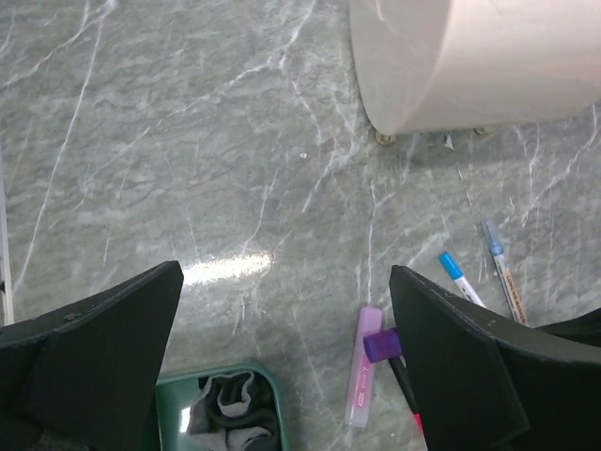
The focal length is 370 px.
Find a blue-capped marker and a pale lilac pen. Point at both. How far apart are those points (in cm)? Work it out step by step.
Blue-capped marker: at (452, 268), depth ≈ 40.3 cm
Pale lilac pen: at (370, 315), depth ≈ 37.9 cm
Gap across the image ≈ 10.5 cm
Depth gap = 40.3 - 37.9 = 2.4 cm
Total distance = √(gap across the image² + depth gap²) = √(10.5² + 2.4²) = 10.8 cm
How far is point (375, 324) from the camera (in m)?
0.378
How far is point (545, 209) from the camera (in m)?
0.435
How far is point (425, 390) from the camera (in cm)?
10.8
